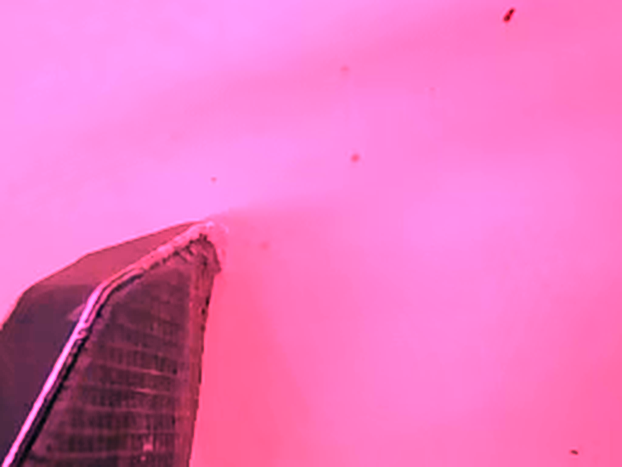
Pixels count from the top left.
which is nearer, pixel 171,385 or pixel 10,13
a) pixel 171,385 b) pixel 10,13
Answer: a
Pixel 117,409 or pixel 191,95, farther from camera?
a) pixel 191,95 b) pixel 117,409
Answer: a
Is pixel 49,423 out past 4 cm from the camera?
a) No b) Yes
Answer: b
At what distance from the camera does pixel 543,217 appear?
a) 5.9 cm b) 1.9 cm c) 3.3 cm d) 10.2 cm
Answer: d
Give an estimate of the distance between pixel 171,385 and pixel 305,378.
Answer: 2.0 cm.
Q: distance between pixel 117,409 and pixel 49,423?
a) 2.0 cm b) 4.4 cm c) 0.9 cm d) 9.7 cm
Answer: c
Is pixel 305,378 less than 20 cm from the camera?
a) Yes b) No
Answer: a
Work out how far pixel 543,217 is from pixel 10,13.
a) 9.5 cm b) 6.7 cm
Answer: b
